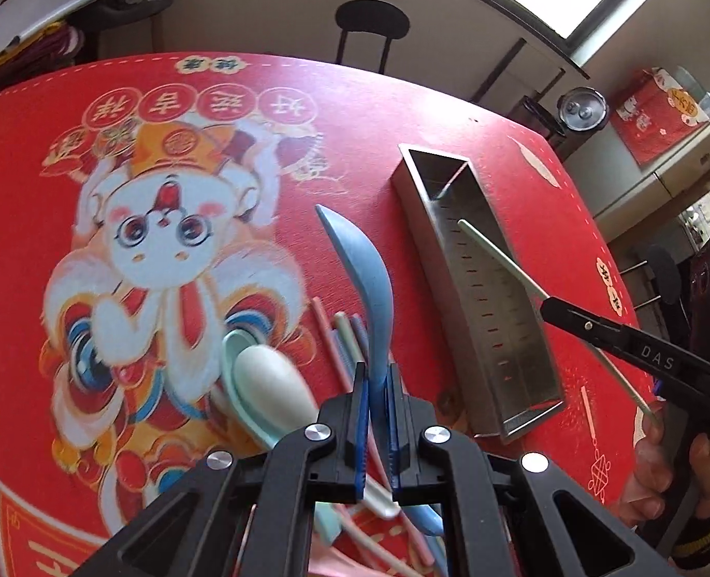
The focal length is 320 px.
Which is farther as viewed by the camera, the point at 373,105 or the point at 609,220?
the point at 609,220

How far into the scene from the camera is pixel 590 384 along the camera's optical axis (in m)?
0.313

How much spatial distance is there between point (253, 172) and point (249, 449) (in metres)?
0.226

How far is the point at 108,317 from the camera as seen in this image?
17.4 centimetres

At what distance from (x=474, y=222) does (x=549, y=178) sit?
0.331 meters

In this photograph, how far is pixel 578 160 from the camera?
1.460 metres

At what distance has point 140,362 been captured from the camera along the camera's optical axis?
6.81 inches

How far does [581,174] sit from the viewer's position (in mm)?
1456

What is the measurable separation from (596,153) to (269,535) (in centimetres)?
207.6

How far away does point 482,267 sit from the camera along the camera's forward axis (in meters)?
0.316

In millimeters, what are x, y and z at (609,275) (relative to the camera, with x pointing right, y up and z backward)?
(466, 25, -450)

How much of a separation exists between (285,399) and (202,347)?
2.68 inches

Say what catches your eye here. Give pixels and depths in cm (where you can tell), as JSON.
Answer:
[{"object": "tray", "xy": [430, 235], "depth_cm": 26.9}, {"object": "chopstick", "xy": [497, 256]}, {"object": "light blue spoon", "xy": [365, 282], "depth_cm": 11.2}, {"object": "mint spoon", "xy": [231, 360], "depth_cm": 19.0}, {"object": "cream spoon", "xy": [270, 386], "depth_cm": 17.8}, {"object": "pink spoon", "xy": [347, 570]}]

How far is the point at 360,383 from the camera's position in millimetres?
104

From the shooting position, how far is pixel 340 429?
0.276 feet

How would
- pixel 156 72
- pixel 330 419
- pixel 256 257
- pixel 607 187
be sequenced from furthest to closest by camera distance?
pixel 607 187 > pixel 156 72 > pixel 256 257 > pixel 330 419

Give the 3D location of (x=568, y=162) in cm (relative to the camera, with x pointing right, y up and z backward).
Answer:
(129.9, 78.3, -153.1)

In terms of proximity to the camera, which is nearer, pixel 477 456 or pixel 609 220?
pixel 477 456
